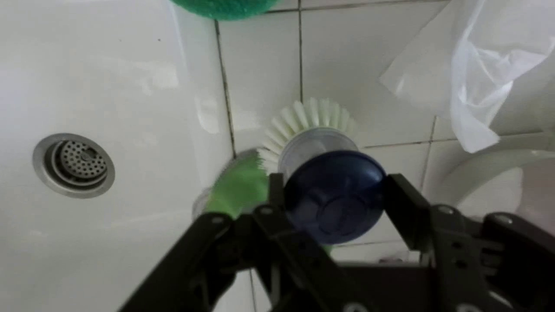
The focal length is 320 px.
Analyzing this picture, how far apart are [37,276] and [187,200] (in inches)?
11.65

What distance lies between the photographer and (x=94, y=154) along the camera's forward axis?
480 millimetres

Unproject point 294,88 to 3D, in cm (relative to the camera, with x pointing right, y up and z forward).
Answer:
(1.2, 5.2, 24.0)

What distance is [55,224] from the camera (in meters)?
0.517

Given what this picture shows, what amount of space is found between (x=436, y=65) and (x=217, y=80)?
0.532 ft

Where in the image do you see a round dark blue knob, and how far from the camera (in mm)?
(336, 195), 152 mm

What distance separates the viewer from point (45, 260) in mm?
535

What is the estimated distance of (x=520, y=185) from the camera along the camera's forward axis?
0.280 metres

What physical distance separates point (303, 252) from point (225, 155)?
179mm

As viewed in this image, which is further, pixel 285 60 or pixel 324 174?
pixel 285 60

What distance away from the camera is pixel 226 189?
26.3cm

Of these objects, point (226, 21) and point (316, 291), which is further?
point (226, 21)

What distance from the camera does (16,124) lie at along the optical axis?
0.438 meters

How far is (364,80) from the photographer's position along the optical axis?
0.795ft

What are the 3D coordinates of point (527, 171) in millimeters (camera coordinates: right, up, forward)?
(211, -12, 271)

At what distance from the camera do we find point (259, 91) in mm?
239

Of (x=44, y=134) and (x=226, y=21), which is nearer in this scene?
(x=226, y=21)

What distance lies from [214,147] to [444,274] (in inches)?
7.99
